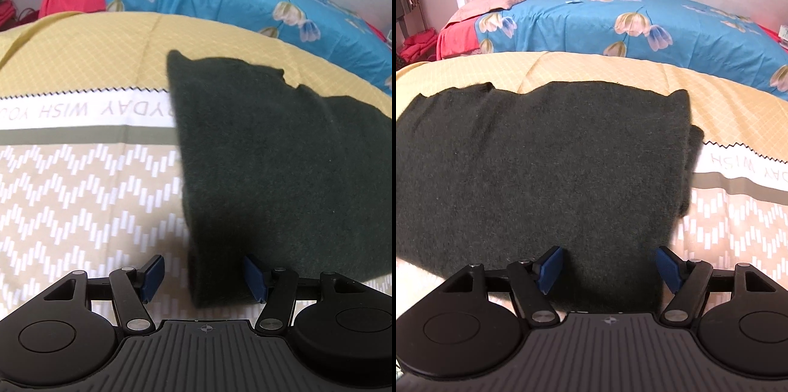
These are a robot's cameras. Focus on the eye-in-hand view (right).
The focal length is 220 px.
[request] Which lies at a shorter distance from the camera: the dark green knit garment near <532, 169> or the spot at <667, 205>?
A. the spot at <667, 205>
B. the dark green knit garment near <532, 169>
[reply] A.
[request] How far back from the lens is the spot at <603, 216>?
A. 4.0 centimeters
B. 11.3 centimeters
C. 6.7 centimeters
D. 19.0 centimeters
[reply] D.
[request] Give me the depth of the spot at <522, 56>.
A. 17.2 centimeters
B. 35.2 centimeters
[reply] B.
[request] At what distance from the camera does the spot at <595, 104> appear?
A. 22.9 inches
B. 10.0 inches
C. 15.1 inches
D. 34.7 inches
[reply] B.
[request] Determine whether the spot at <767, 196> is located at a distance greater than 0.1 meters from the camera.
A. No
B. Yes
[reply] B.
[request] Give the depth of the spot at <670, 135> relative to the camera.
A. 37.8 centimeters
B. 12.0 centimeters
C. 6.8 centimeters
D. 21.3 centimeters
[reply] D.
